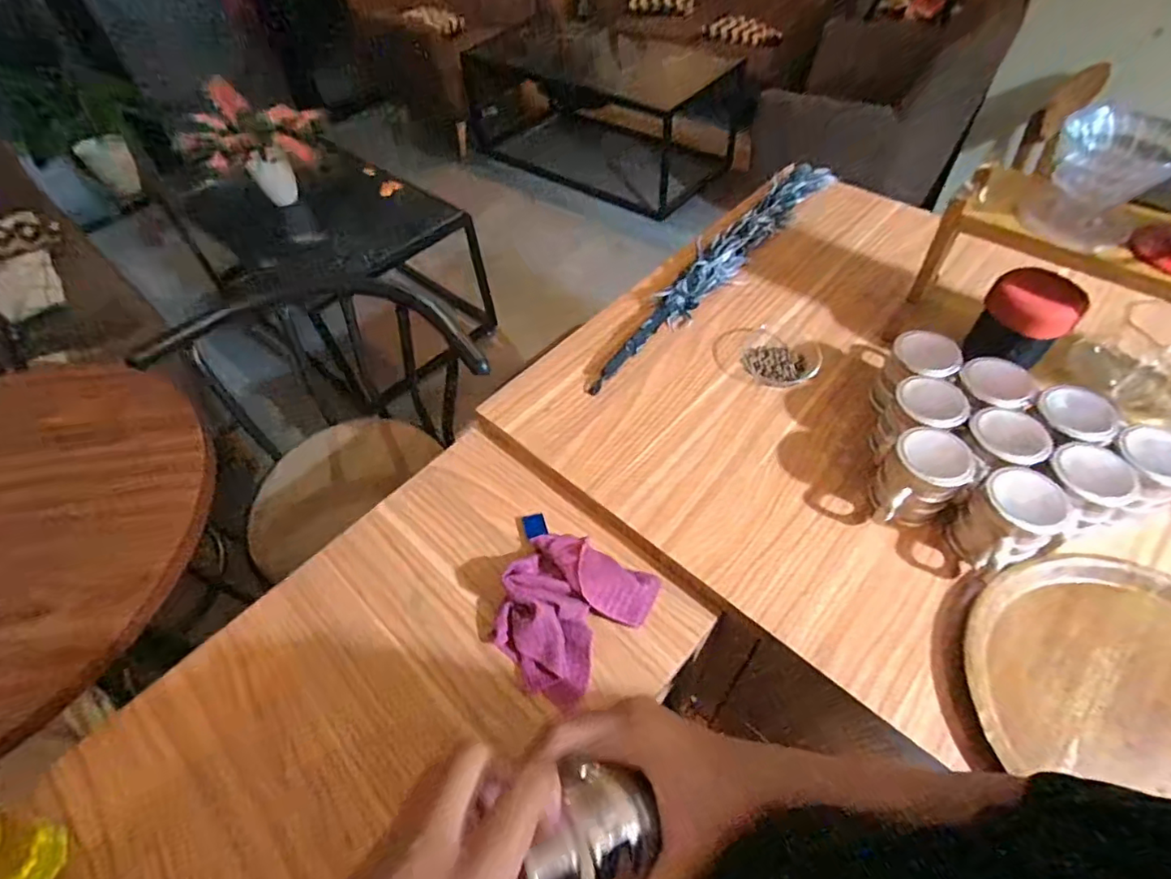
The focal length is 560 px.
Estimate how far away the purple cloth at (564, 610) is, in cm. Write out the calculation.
Endpoints: (631, 568), (529, 692)
Physical span ≈ 17.0 cm
Span in pixels = √((631 - 529)² + (692 - 568)²) = 161 px
Depth = focal length · physical span / span in pixels = 560 · 17.0 / 161 = 59.1 cm
